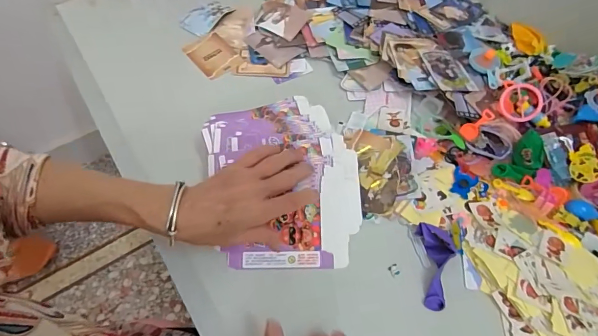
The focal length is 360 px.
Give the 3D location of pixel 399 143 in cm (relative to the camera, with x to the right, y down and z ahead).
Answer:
(13.0, -3.1, 46.4)

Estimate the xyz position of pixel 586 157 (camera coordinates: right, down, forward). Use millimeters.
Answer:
(352, -13, 437)

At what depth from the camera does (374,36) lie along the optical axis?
1.820 feet

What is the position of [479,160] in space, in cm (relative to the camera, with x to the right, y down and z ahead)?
(23.1, -0.9, 45.9)

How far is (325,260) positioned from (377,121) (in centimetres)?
21.1

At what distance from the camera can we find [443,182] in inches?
17.57

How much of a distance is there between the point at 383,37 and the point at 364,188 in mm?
252

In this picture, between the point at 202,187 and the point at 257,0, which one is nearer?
the point at 202,187

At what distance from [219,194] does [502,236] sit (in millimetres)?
312

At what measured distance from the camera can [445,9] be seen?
600mm

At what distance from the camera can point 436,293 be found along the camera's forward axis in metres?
0.372

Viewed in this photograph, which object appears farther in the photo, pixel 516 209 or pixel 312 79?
pixel 312 79

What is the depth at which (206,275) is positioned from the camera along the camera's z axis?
1.291ft

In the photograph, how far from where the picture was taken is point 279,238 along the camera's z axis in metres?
0.402

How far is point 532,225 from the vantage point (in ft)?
1.339

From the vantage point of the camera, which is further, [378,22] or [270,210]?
[378,22]

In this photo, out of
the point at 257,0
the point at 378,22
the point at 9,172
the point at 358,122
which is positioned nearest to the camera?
the point at 9,172

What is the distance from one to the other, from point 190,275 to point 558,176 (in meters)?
0.449

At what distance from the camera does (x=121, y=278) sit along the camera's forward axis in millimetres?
1018

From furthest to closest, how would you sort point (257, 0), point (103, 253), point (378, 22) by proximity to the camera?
point (103, 253)
point (257, 0)
point (378, 22)

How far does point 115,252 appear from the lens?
1.060 metres

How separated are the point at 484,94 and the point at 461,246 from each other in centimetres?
22.2

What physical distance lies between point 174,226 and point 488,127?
1.304 feet
